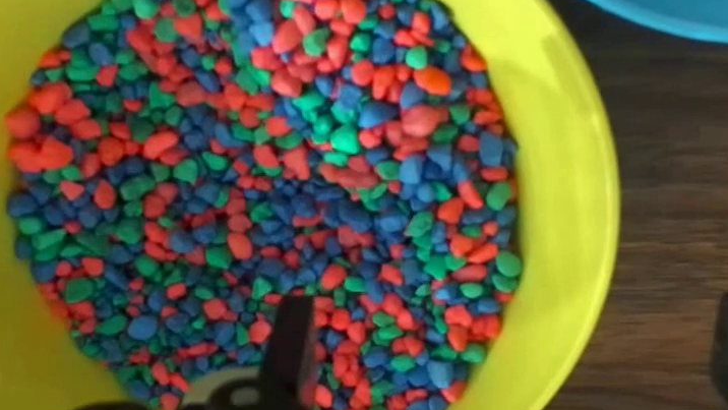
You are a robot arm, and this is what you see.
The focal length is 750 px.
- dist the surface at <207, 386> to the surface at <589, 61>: 15.0 centimetres
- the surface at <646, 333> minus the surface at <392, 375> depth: 5.3 centimetres
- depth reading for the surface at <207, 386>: 22.1 centimetres
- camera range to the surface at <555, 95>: 17.1 centimetres
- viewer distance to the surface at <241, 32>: 18.9 centimetres
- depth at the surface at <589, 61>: 22.6 centimetres
